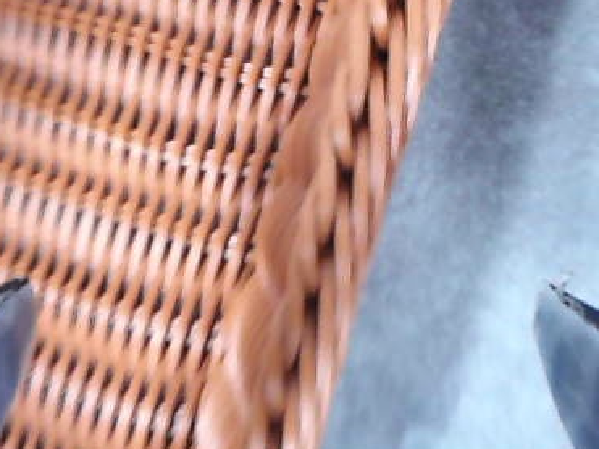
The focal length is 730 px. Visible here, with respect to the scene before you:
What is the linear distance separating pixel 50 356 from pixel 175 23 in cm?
9.7

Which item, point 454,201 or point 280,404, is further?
point 454,201

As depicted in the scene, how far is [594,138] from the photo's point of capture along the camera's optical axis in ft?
0.55

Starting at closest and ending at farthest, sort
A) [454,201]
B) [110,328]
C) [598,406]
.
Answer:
[598,406], [454,201], [110,328]

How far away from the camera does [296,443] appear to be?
131 mm

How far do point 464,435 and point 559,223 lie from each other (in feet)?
0.18

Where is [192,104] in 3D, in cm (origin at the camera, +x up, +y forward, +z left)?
(3.2, 18.9, 2.8)

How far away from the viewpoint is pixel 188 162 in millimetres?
191

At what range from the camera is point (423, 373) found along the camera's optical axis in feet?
0.60

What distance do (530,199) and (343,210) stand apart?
2.64 inches

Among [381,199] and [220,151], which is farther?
[220,151]

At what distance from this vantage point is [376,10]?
0.12m

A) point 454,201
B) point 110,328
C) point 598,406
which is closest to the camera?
point 598,406

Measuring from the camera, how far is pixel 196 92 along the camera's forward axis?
0.621 ft

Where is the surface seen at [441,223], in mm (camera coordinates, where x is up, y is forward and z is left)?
(0, 179, -35)

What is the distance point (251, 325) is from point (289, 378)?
1.2 cm

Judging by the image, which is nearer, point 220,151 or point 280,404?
point 280,404

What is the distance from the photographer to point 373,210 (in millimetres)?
130

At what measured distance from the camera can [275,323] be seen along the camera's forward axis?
0.13 m

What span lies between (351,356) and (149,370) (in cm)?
5.5

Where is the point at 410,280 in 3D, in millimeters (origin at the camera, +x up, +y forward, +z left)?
(-14, 182, -28)

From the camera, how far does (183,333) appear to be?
196mm

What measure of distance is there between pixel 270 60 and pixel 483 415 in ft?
0.34
